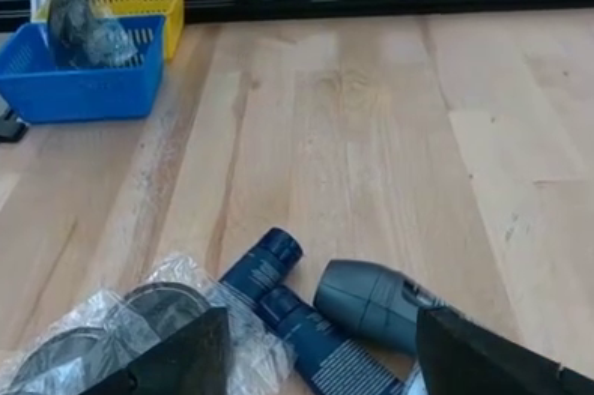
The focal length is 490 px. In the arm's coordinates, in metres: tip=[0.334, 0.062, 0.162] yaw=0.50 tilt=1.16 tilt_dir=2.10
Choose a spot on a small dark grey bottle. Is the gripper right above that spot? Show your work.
Small dark grey bottle: pixel (370, 301)
Spot straight below the gripper: below the image
Error right in the image ≈ 0.031 m
Error up in the image ≈ 0.100 m
Image right, in the arm's axes = (cos(yaw), sin(yaw)) = (cos(0.50), sin(0.50)) = (0.878, 0.479)
Image up, in the arm's axes = (-sin(yaw), cos(yaw)) = (-0.479, 0.878)
Move = error right * image right + error up * image up = 0.031 * (0.878, 0.479) + 0.100 * (-0.479, 0.878) = (-0.021, 0.103) m
Goal = tip + move = (0.334, 0.062) + (-0.021, 0.103) = (0.313, 0.165) m
Distance to move = sqrt((-0.021)^2 + 0.103^2) = 0.105 m
Lined up (within 0.02 m)? 0.105 >= 0.02, so no
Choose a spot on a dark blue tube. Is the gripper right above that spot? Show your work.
Dark blue tube: pixel (303, 344)
Spot straight below the gripper: below the image
Error right in the image ≈ -0.007 m
Error up in the image ≈ 0.088 m
Image right, in the arm's axes = (cos(yaw), sin(yaw)) = (cos(0.50), sin(0.50)) = (0.878, 0.479)
Image up, in the arm's axes = (-sin(yaw), cos(yaw)) = (-0.479, 0.878)
Move = error right * image right + error up * image up = -0.007 * (0.878, 0.479) + 0.088 * (-0.479, 0.878) = (-0.048, 0.074) m
Goal = tip + move = (0.334, 0.062) + (-0.048, 0.074) = (0.286, 0.136) m
Distance to move = sqrt((-0.048)^2 + 0.074^2) = 0.088 m
Lined up (within 0.02 m)? 0.088 >= 0.02, so no
